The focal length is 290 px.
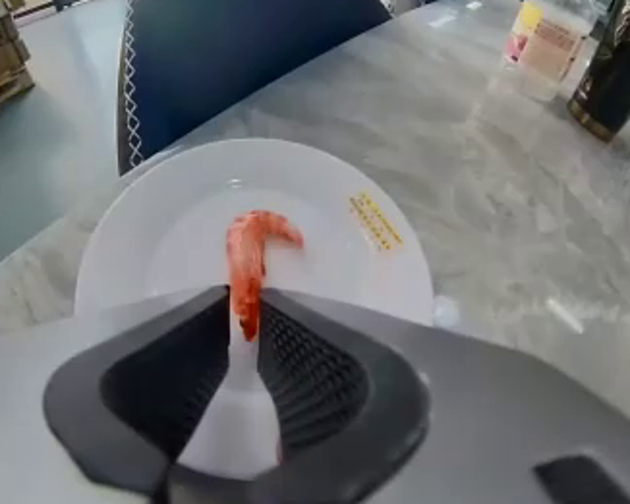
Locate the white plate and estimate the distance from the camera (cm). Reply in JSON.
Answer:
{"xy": [153, 242], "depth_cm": 12.1}

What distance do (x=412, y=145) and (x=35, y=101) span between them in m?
1.849

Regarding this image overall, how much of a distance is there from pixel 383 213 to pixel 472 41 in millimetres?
332

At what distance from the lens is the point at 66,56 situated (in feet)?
3.809

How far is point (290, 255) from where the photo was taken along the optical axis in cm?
13.9

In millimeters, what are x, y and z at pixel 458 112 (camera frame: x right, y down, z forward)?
(121, -102, 213)

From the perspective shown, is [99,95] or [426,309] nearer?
[426,309]

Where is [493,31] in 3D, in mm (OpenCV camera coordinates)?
(289, -295, 336)

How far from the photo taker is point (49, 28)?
130.1 cm

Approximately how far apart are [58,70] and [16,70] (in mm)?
272

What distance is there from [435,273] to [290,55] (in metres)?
0.214

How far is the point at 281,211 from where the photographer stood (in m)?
0.145

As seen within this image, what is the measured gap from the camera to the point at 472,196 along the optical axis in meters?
0.172

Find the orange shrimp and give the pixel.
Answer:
(246,261)

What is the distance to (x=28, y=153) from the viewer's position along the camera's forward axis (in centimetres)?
84.0

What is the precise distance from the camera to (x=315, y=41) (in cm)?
23.9

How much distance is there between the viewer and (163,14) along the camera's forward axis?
129mm

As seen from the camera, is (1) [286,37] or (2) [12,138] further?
(2) [12,138]

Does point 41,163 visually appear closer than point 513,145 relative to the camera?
No
